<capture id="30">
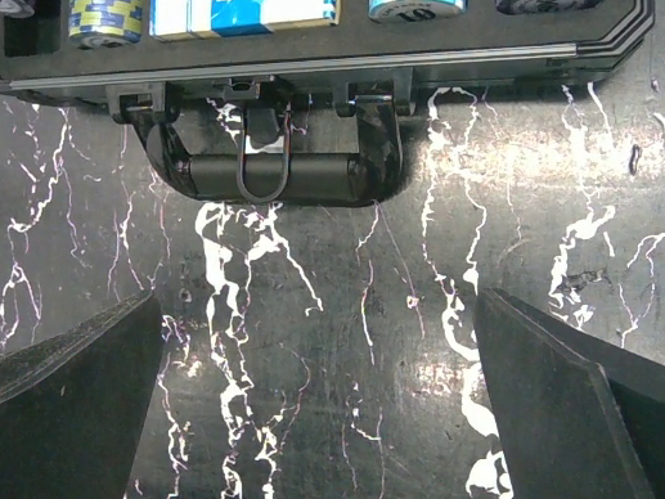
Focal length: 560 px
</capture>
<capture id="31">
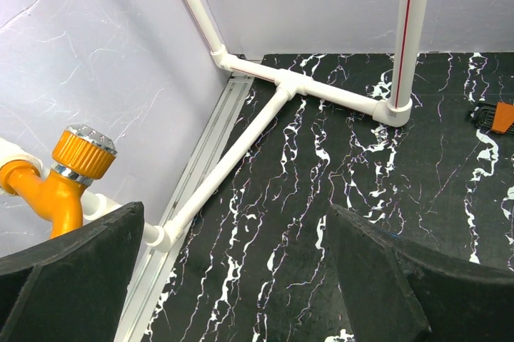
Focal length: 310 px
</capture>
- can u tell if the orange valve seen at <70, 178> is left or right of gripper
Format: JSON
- {"value": "left"}
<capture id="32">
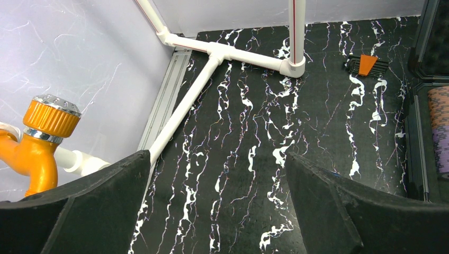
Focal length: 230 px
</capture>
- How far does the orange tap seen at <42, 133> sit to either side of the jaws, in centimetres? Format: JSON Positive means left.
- {"left_cm": 14}
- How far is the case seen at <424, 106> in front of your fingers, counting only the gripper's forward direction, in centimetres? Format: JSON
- {"value_cm": 17}
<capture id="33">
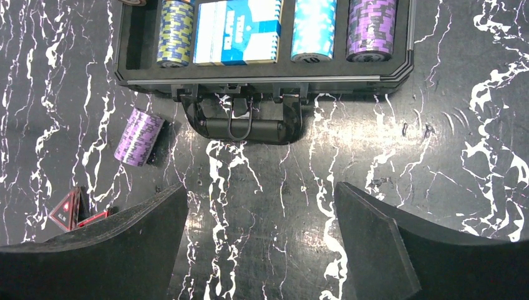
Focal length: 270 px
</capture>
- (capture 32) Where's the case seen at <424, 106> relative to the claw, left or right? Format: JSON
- {"value": "right"}
